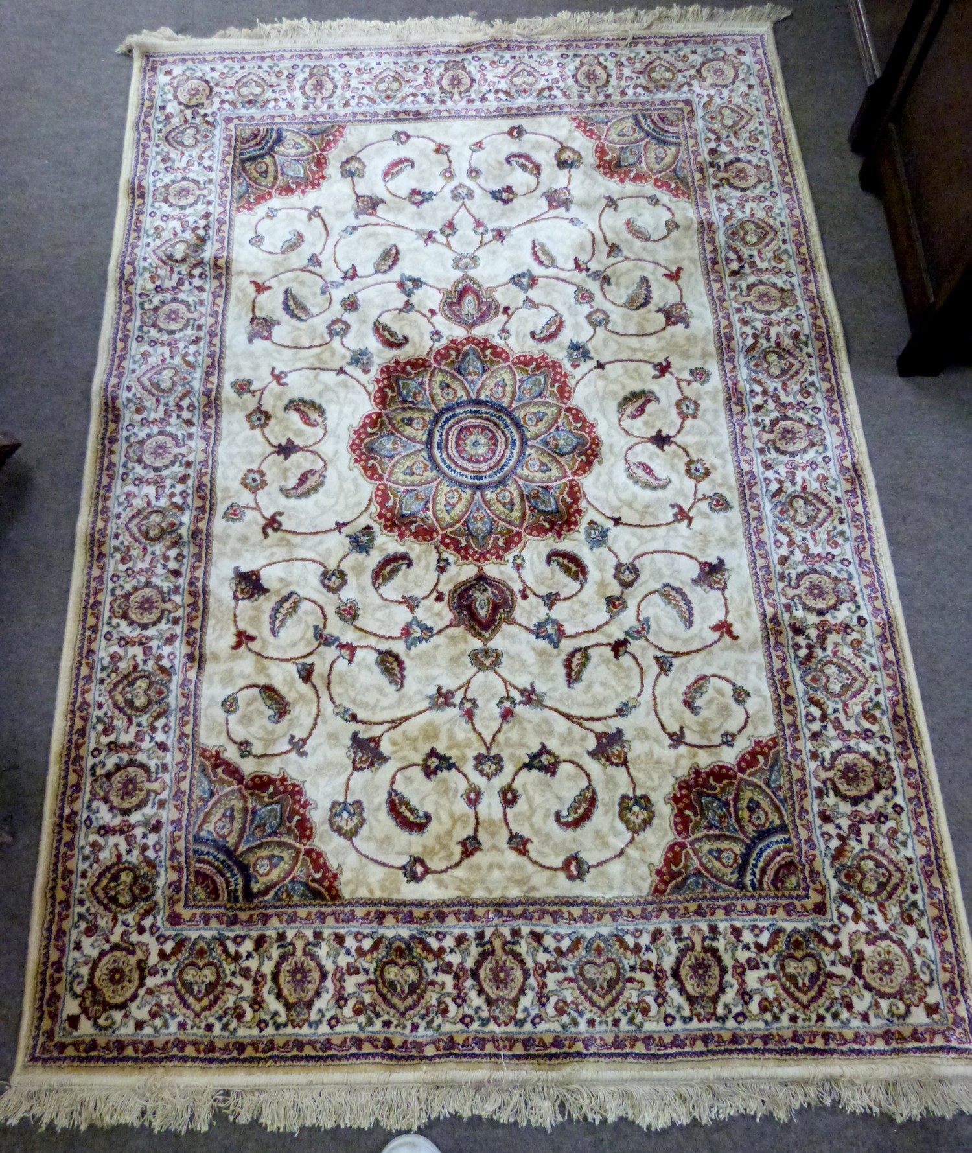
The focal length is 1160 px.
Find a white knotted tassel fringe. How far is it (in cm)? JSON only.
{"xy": [464, 28], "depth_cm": 278.2}
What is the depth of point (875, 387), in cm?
245.3
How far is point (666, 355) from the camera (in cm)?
247.5
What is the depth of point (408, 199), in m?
2.624
